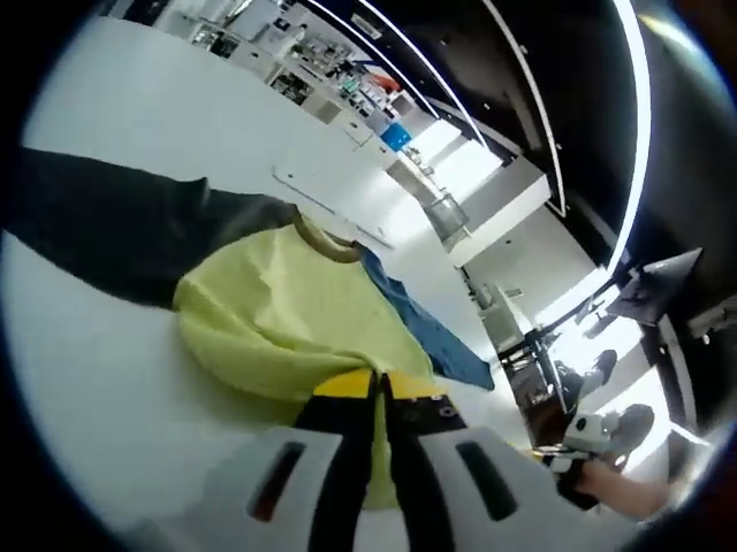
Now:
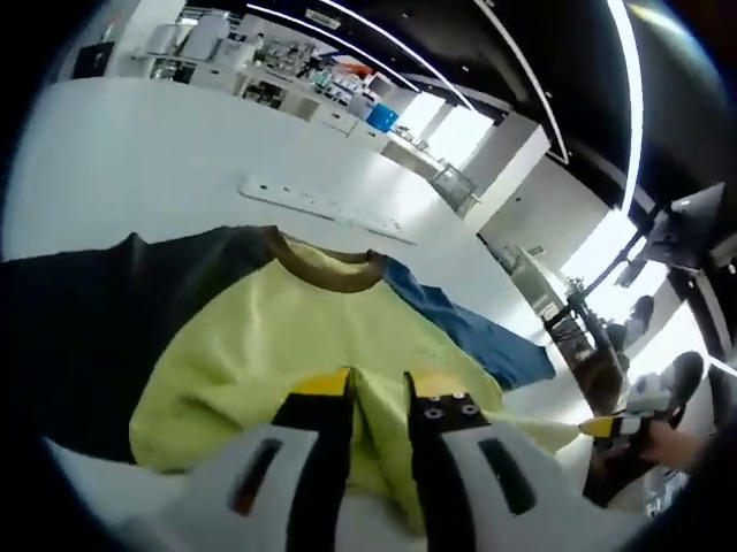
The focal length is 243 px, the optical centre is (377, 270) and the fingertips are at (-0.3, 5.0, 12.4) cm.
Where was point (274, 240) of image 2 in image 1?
[294, 213]
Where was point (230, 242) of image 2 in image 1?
[266, 205]
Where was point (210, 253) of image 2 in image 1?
[253, 208]
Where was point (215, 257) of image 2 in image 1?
[256, 211]
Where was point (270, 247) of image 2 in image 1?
[291, 217]
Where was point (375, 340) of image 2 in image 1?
[346, 295]
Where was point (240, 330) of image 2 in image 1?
[266, 256]
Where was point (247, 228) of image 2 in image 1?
[277, 200]
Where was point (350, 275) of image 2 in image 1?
[338, 251]
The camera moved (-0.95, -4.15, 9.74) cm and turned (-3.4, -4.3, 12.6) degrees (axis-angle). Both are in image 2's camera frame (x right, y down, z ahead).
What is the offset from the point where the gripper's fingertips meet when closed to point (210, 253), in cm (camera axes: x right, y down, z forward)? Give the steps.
In image 1: (253, 208)
Lens distortion: too large to triangulate
Depth by eye ≈ 15.1 cm
Right of the camera ≈ -12.6 cm
Down from the camera ≈ -1.3 cm
From the fingertips = (right, down, depth) − fingertips = (-12.6, -1.3, 15.1) − (-0.3, 5.0, 12.4) = (-12.3, -6.3, 2.7) cm
Between the fingers? no
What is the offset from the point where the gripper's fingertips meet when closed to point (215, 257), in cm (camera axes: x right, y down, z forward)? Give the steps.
In image 1: (256, 211)
Lens distortion: too large to triangulate
Depth by eye ≈ 15.4 cm
Right of the camera ≈ -12.3 cm
Down from the camera ≈ -1.0 cm
From the fingertips = (right, down, depth) − fingertips = (-12.3, -1.0, 15.4) − (-0.3, 5.0, 12.4) = (-12.0, -6.0, 3.0) cm
Between the fingers? no
